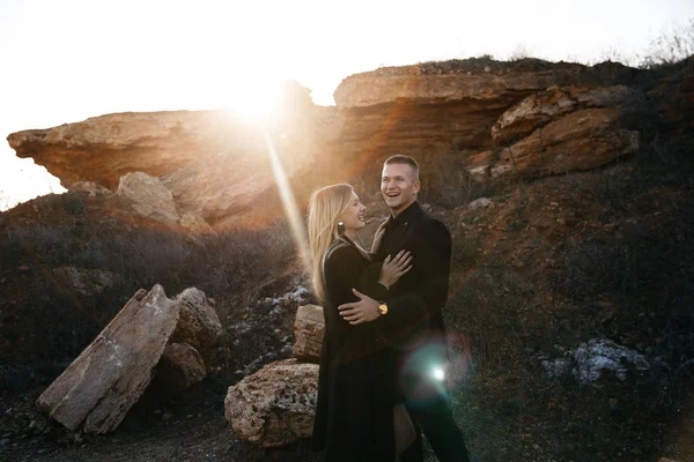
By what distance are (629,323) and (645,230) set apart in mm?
1954

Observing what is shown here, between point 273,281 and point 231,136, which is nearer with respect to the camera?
point 273,281

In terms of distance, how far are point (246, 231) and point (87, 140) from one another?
8.05 m

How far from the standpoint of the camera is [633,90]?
9.44 metres

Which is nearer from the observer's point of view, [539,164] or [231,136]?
[539,164]

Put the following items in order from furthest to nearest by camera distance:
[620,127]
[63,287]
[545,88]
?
[545,88] > [620,127] > [63,287]

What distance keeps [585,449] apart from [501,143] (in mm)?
8643

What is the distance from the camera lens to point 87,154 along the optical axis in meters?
15.1

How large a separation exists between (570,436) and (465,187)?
22.2 ft

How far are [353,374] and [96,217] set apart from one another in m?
10.1

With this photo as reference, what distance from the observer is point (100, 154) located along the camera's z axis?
15.0 m

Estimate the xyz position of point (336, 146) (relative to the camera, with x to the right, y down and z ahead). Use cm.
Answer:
(-33, -254, 1274)

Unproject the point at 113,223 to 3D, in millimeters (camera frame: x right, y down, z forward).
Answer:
(-5602, -181, 10242)

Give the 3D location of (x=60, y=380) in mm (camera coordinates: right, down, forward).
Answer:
(-3317, 1736, 4938)

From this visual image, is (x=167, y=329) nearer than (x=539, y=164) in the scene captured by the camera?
Yes

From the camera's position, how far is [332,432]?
238 centimetres

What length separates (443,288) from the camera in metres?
2.54

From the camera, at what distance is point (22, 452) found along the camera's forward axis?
4.54m

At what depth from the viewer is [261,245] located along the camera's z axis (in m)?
9.52

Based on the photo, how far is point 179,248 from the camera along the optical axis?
9125mm

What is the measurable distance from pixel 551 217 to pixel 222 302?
6035mm

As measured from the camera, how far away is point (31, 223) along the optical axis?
32.2 feet

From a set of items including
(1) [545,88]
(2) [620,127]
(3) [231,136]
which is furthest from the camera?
(3) [231,136]
